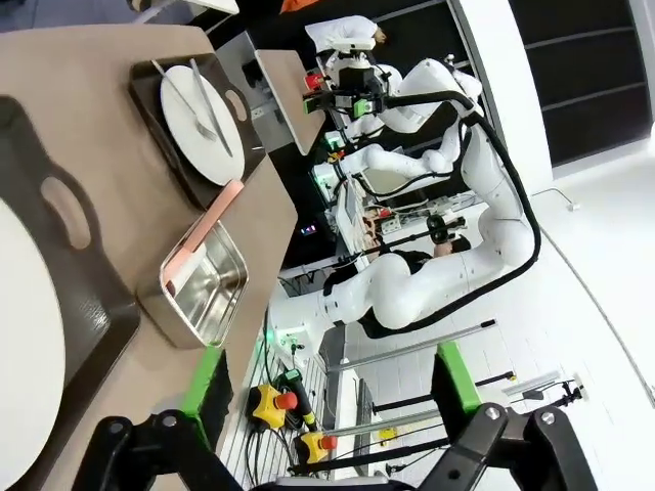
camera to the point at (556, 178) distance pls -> About 4.12 m
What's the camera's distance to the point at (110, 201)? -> About 0.40 m
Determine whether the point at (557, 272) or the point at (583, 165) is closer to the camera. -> The point at (557, 272)
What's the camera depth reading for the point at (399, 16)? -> About 3.64 m
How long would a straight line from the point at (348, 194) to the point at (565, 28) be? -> About 3.56 m
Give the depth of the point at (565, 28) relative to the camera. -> About 3.15 m
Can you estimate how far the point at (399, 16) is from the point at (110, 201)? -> About 4.32 m
